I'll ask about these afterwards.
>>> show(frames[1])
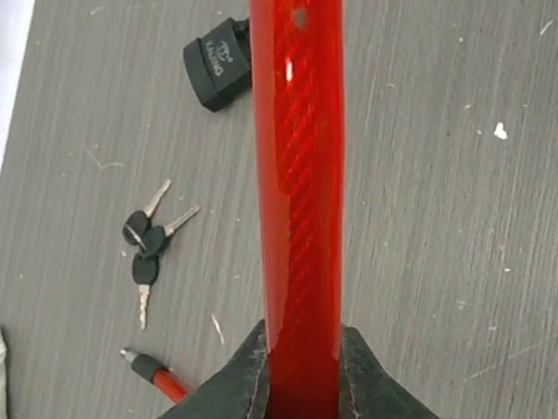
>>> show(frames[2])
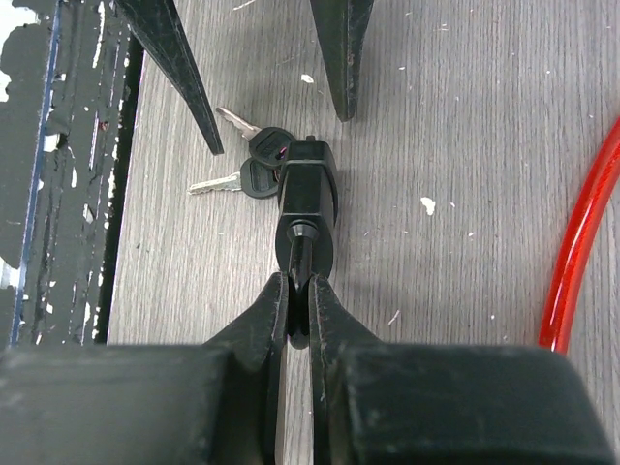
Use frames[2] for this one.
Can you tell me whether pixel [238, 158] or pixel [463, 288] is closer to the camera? pixel [463, 288]
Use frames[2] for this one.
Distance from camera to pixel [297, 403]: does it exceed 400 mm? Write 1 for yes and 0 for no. 0
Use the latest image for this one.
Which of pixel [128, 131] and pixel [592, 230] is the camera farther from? pixel [128, 131]
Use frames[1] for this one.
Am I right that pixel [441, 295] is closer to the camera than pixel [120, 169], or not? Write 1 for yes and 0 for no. 1
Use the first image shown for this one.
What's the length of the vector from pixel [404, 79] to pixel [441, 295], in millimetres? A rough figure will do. 145
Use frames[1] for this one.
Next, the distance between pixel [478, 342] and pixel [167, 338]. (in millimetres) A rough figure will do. 246
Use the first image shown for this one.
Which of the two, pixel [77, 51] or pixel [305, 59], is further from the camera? pixel [77, 51]
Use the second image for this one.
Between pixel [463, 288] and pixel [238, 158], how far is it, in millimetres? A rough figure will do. 150
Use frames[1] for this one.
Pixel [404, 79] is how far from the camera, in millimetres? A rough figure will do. 388
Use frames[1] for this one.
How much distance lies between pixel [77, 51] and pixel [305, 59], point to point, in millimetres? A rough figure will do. 568
